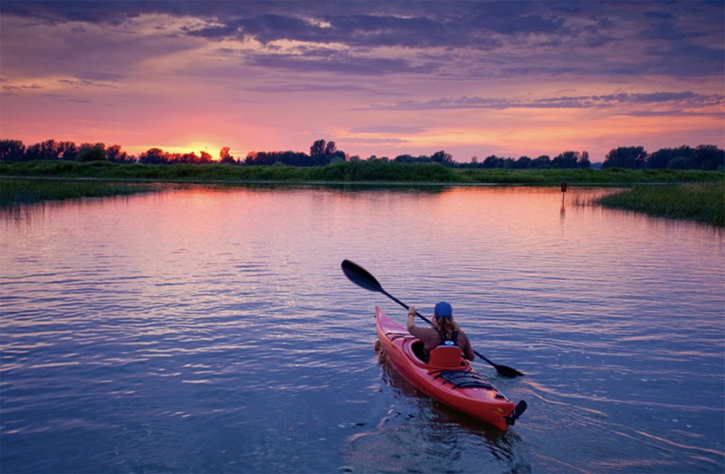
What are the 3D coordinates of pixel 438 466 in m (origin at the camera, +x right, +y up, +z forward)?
(0.85, -2.56, 6.80)

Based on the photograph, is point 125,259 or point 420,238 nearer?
point 125,259

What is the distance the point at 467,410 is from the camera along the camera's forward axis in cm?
784

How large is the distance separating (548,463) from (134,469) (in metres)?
4.64

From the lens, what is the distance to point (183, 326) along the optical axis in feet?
38.9

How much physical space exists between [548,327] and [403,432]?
5.67 meters

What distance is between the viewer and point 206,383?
9.10m

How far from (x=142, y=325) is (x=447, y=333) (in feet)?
20.8

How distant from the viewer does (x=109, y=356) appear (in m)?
10.1

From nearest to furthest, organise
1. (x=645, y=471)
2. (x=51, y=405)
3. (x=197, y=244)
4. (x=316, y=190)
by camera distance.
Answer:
(x=645, y=471) → (x=51, y=405) → (x=197, y=244) → (x=316, y=190)

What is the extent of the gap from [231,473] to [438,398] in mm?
3025

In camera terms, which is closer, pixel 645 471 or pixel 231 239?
pixel 645 471

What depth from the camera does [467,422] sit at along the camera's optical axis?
788cm

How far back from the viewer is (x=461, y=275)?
57.3 ft

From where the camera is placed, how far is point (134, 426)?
7.71 metres

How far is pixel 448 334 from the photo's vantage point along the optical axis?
28.7 feet

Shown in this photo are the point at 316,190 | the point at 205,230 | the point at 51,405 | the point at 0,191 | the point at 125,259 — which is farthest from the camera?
the point at 316,190

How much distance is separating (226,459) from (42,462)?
6.79ft

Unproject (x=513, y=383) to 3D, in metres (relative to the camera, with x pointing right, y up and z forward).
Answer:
(2.32, -2.24, 9.33)

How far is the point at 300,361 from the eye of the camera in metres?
10.1

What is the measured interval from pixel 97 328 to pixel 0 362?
204 cm

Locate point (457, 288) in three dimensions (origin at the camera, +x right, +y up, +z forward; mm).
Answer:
(2473, -1325, 15758)

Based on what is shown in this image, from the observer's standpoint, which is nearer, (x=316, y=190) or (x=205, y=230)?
(x=205, y=230)
